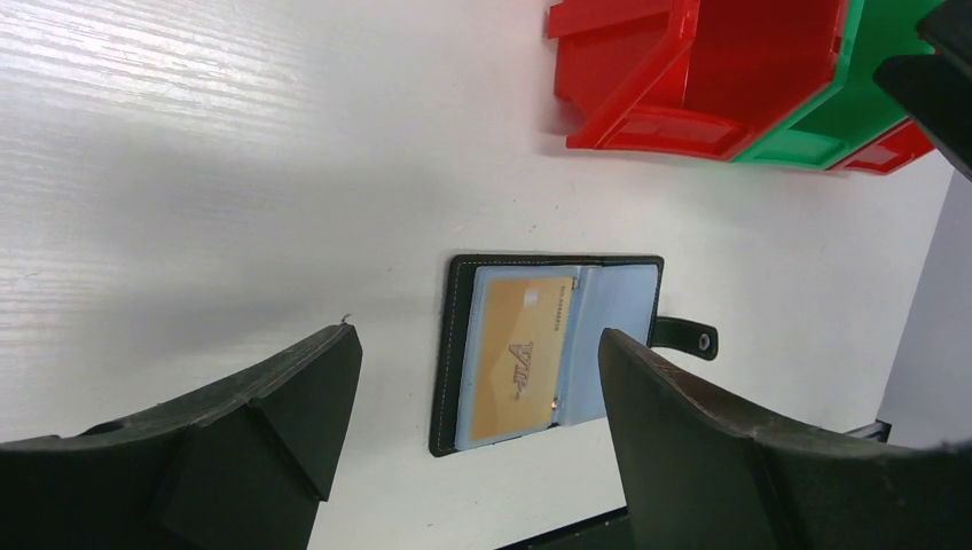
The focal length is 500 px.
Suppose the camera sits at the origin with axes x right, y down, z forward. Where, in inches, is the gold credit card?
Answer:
0.7, 0.4, 10.0
